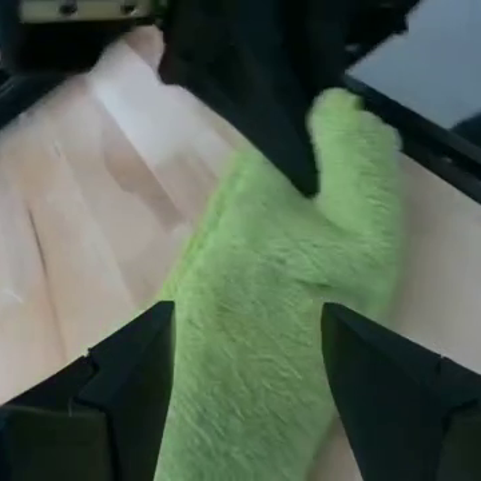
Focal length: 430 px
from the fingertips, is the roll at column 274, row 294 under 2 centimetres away No
